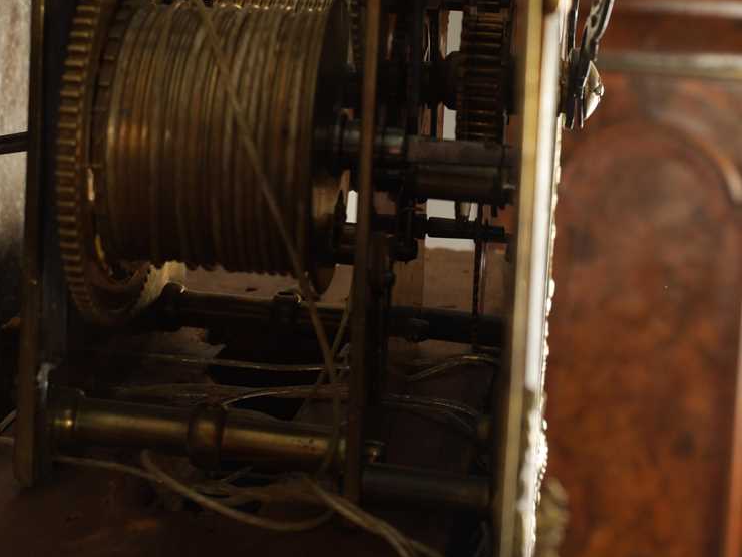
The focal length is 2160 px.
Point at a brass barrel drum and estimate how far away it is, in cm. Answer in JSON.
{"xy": [193, 134], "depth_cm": 39.3}
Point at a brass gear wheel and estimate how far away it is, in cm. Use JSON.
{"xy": [76, 131], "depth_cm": 38.8}
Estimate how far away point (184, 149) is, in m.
0.393
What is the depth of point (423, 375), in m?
0.457
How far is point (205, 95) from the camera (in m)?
0.394
